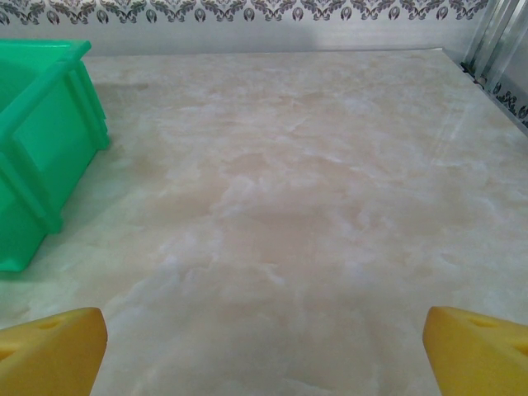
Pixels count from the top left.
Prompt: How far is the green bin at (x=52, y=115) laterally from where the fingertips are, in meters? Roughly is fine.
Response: Left 0.14 m

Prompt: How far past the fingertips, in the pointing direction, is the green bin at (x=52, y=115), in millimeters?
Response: ~146 mm

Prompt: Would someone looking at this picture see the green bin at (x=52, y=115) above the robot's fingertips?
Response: Yes

